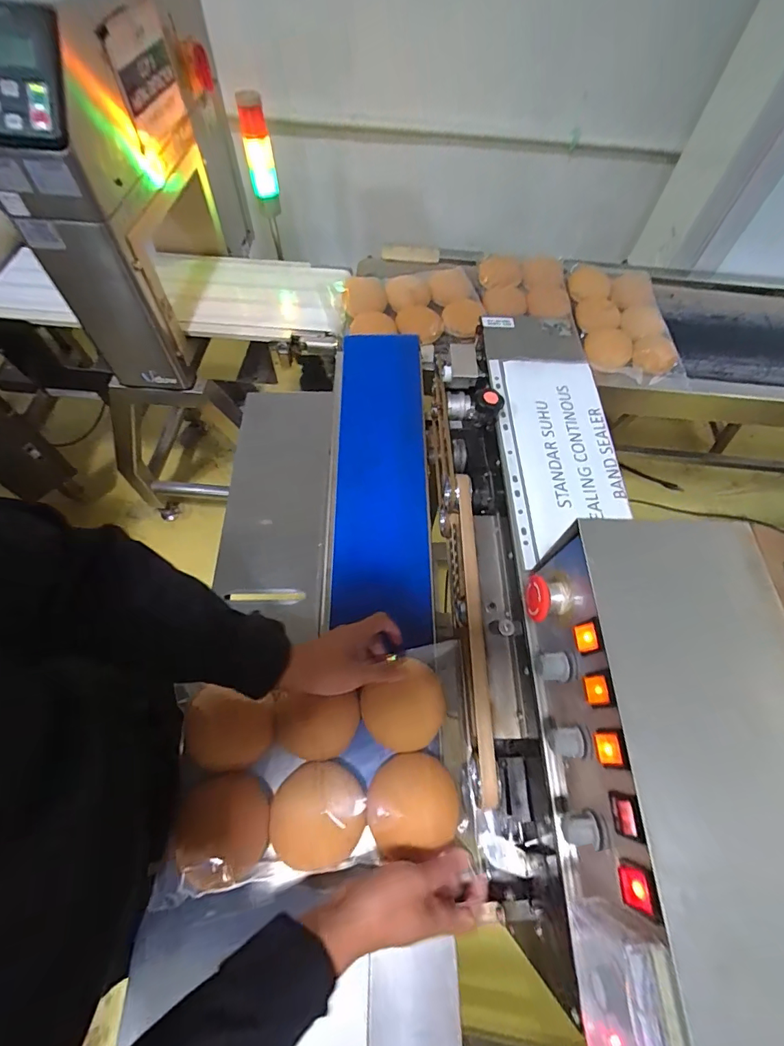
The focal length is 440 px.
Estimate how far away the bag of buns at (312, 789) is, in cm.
47.4
